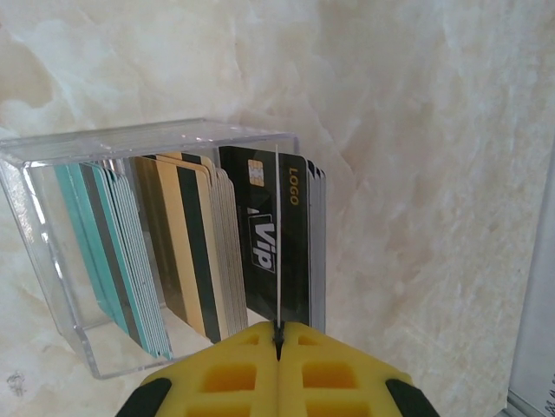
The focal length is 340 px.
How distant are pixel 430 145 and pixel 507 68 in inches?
3.83

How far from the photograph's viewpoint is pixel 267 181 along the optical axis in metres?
0.140

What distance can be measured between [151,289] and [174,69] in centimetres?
10.6

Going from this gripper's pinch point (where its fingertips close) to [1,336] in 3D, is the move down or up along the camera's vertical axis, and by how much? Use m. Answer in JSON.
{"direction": "down", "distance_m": 0.028}

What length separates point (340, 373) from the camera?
7.0 centimetres

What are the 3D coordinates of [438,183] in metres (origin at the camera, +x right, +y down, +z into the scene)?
(0.136, -0.024, 0.288)

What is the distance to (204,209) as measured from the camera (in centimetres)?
13.2

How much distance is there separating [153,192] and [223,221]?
0.134 feet

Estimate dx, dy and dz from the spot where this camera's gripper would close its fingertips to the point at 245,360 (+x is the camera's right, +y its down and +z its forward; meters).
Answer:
(-0.007, -0.005, -0.023)

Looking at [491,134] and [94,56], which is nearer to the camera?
[94,56]

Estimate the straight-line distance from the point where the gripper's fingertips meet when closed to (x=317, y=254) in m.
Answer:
0.055

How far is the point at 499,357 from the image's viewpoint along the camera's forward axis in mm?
468

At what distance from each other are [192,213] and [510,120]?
1.008ft

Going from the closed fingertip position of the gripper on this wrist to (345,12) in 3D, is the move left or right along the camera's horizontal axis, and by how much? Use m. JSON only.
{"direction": "right", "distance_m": 0.039}

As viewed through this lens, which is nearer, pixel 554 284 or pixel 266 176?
pixel 266 176

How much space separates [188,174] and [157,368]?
15.4 centimetres

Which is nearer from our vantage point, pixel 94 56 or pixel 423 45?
pixel 94 56

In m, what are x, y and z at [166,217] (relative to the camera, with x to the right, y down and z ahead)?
(-0.049, 0.002, 0.151)

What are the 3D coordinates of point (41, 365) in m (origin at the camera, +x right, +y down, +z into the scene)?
(-0.130, 0.084, 0.186)

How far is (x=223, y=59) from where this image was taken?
177mm

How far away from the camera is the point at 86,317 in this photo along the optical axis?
18.7 cm

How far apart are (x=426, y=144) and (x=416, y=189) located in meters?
0.037

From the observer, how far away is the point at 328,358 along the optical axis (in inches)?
2.77

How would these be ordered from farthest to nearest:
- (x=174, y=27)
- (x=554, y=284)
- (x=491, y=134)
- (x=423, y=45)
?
(x=554, y=284), (x=491, y=134), (x=423, y=45), (x=174, y=27)

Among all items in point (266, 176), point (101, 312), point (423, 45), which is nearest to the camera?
point (266, 176)

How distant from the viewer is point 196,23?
0.545 feet

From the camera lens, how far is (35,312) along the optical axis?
6.92 inches
